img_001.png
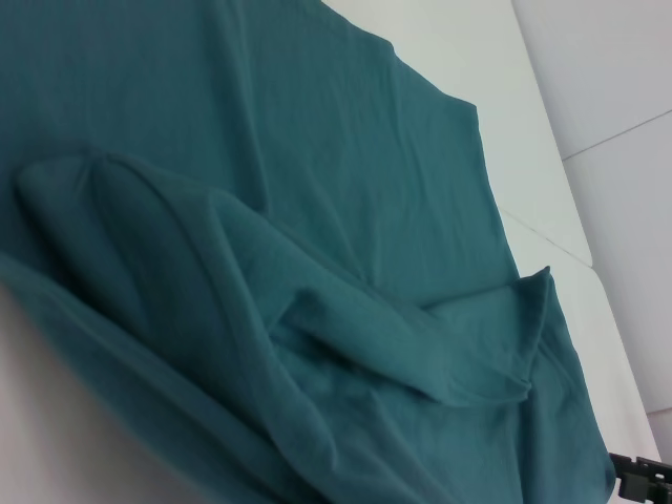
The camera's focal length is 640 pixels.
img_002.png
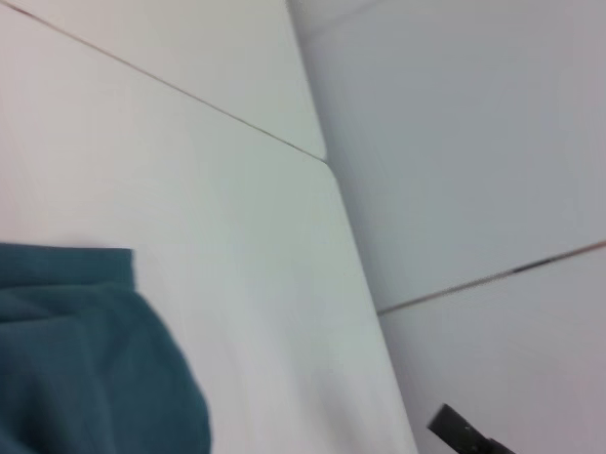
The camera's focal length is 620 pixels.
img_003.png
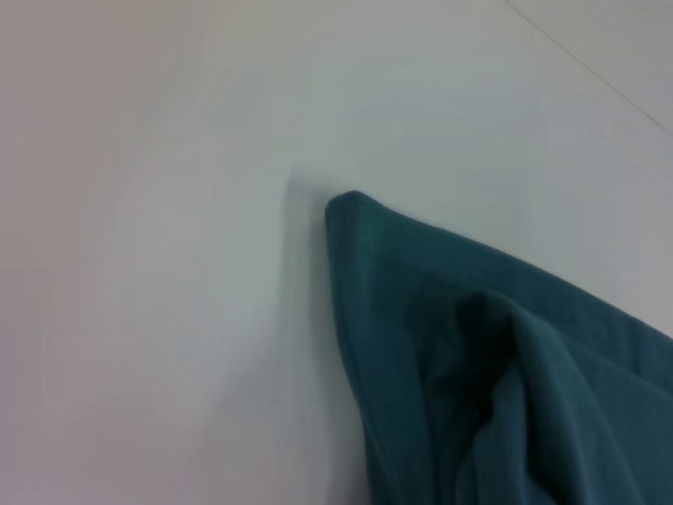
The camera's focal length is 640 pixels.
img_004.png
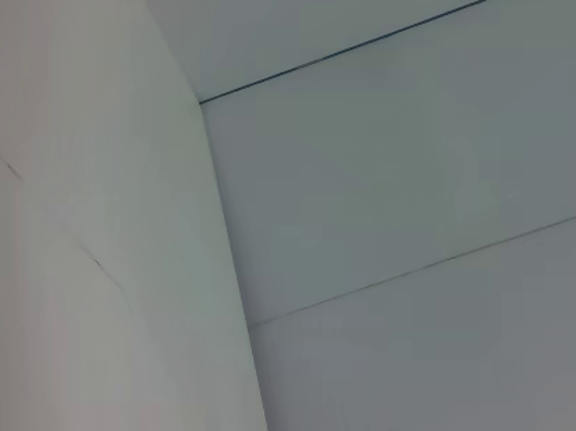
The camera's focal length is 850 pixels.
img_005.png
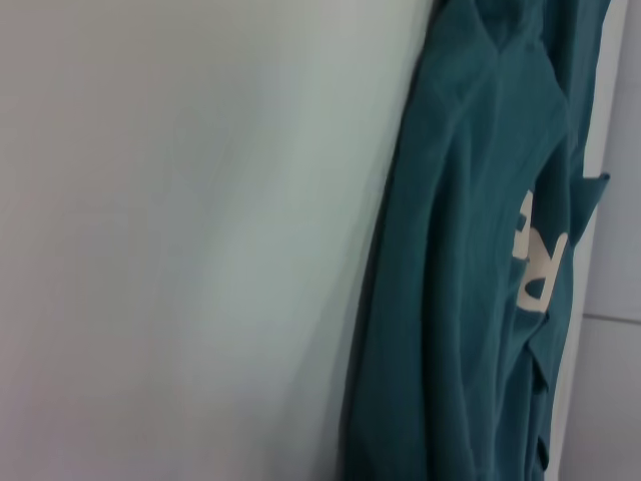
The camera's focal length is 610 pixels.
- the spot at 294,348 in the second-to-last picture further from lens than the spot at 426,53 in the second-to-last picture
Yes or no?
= No
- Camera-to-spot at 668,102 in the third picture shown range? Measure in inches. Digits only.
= 16.3
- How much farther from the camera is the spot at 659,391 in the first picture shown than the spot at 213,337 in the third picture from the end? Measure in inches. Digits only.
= 25.0
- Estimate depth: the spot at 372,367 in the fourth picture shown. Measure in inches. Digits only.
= 40.7
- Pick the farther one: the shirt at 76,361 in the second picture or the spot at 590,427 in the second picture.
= spot at 590,427 in the second picture
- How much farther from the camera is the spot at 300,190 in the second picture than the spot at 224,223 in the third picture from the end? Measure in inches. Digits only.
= 17.7
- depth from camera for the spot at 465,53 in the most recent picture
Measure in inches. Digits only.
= 8.3
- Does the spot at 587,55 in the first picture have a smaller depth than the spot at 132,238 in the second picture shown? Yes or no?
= No
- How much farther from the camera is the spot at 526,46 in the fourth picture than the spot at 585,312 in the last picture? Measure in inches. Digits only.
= 11.6
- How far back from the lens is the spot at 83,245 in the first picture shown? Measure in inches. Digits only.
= 9.2
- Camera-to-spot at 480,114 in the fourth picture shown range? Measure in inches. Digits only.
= 46.0
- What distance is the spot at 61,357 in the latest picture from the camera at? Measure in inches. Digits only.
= 3.7
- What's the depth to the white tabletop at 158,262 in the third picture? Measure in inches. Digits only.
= 7.8
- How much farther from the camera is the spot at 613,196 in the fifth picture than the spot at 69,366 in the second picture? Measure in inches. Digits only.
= 25.8
